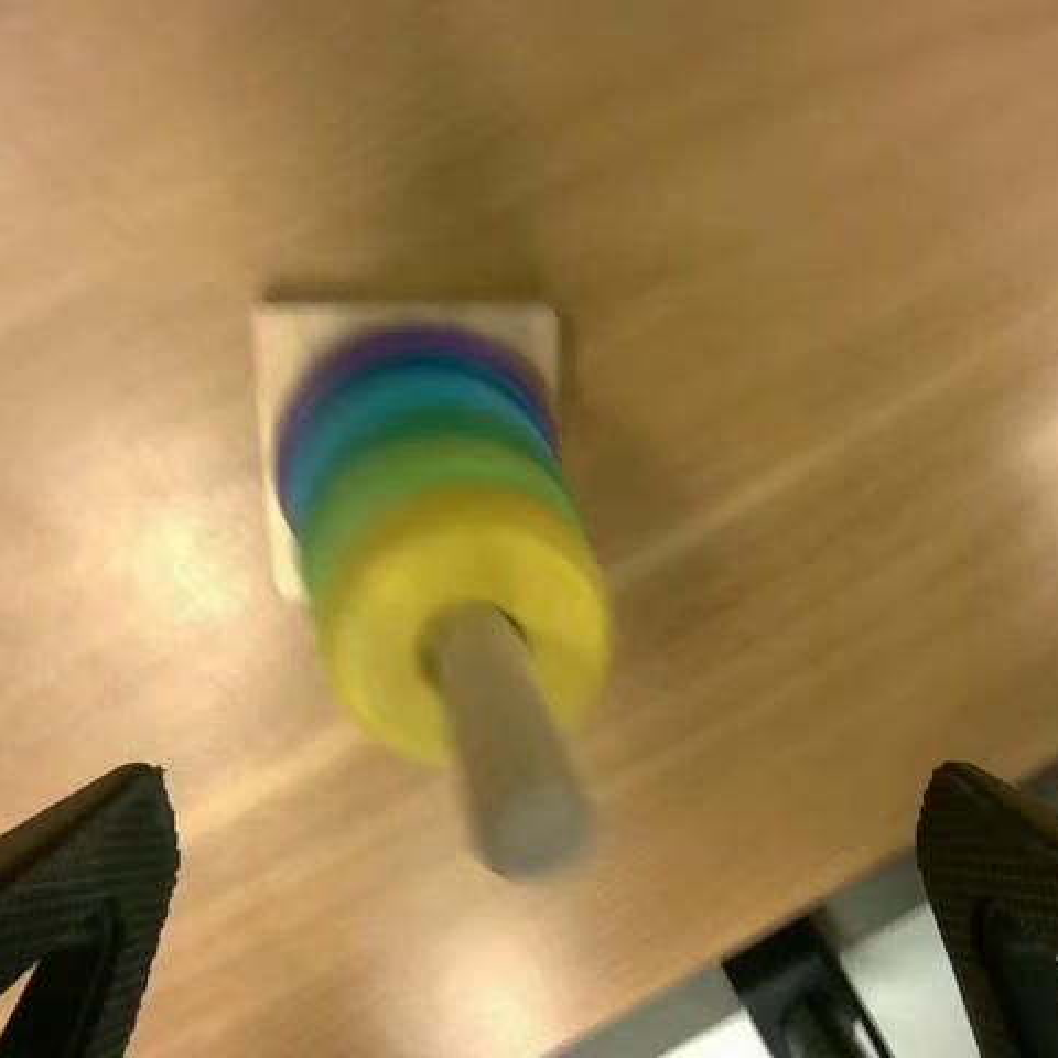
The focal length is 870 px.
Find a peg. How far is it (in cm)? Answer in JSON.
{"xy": [508, 759], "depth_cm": 10.2}
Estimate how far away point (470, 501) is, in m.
0.145
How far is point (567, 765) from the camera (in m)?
0.103
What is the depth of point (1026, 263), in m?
0.296
